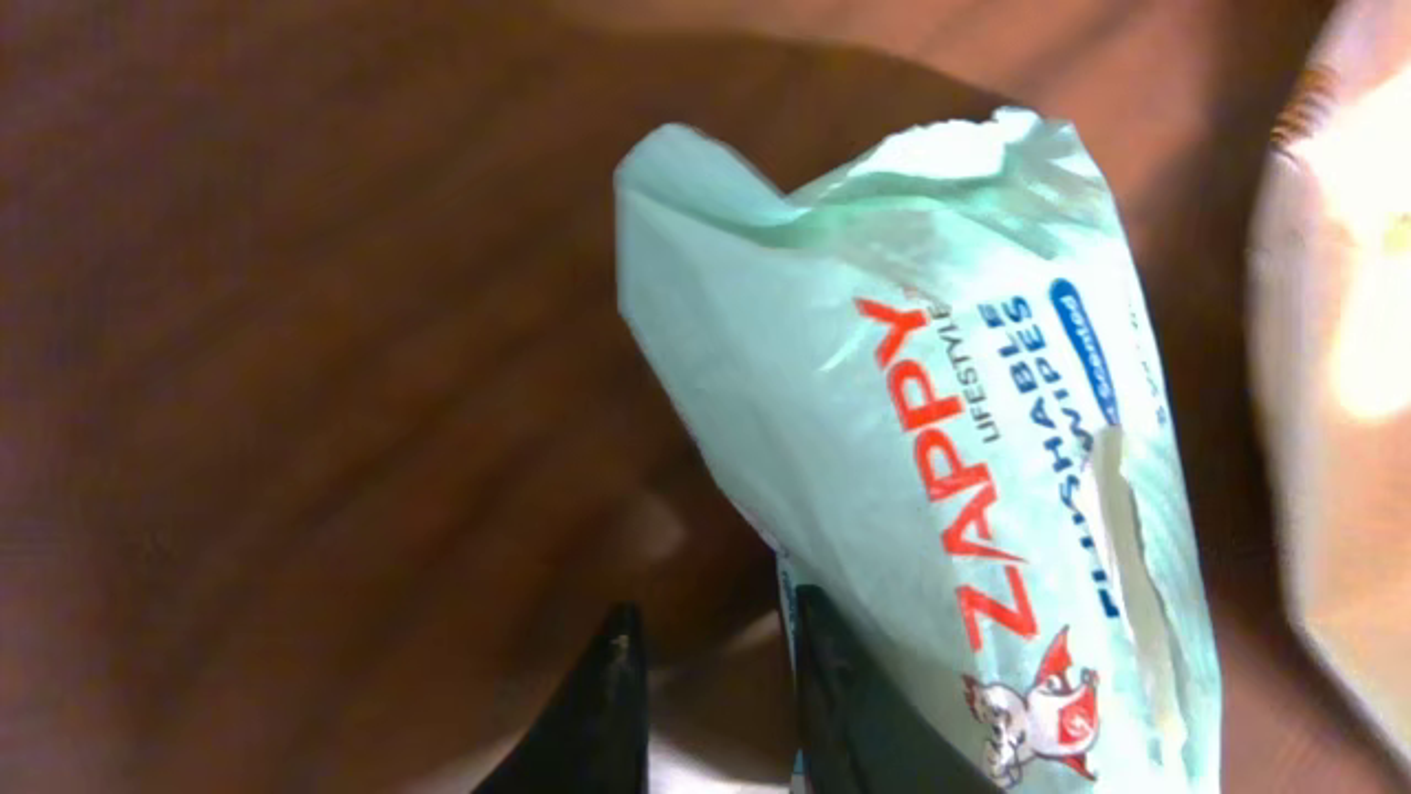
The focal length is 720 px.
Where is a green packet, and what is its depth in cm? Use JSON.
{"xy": [889, 320], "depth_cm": 7.5}
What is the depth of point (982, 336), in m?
0.077
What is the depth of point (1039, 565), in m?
0.076
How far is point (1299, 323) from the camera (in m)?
0.106
